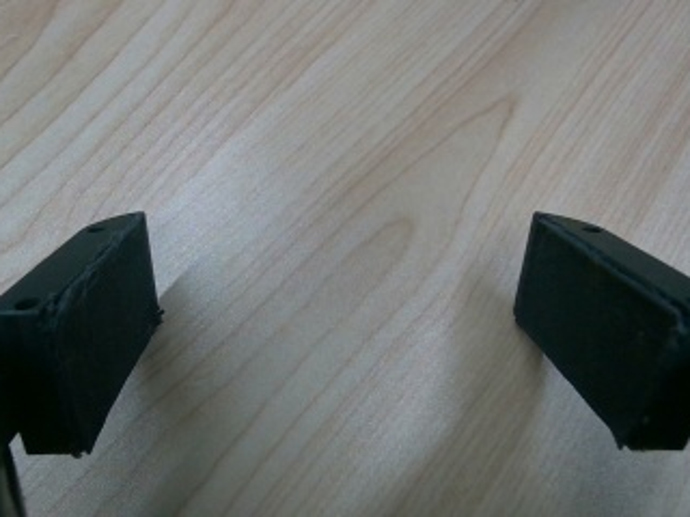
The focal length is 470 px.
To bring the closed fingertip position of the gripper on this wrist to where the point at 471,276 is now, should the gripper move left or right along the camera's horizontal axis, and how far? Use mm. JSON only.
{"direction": "right", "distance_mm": 34}

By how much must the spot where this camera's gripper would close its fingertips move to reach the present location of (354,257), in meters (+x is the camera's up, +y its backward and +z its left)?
(-0.004, -0.008, -0.006)

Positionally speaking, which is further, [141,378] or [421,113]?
[421,113]

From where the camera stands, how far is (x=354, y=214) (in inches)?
4.76

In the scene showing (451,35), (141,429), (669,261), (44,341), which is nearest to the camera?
(44,341)

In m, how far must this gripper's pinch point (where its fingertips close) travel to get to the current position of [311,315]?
0.019

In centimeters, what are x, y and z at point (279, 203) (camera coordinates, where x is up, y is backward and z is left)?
(1.4, -12.0, 1.7)

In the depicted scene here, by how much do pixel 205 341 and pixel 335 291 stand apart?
0.032 metres

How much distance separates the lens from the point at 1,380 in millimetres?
62

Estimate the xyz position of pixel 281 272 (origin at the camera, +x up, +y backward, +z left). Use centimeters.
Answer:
(-0.3, -11.3, 1.6)

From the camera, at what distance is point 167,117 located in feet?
0.417

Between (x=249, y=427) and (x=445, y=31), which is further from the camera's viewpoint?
(x=445, y=31)

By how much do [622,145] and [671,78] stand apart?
0.033 metres

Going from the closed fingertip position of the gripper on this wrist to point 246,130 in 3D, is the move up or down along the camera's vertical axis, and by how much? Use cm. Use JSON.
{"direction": "up", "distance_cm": 3.1}

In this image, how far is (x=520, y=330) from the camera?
11.3cm

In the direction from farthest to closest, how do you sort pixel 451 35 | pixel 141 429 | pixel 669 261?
pixel 451 35 → pixel 669 261 → pixel 141 429

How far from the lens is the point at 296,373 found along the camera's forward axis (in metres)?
0.104

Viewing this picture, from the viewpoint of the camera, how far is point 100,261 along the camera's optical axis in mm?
74

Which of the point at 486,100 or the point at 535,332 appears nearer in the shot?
the point at 535,332

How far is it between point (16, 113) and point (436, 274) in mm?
123

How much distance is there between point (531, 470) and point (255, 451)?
5.9 cm

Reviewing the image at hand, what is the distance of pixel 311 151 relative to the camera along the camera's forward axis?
127 millimetres

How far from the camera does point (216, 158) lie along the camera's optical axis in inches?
4.87

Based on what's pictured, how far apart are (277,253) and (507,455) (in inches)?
2.70

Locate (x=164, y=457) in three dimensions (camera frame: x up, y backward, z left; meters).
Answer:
(-0.042, -0.095, 0.038)

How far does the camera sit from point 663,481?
104mm

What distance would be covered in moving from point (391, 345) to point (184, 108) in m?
0.086
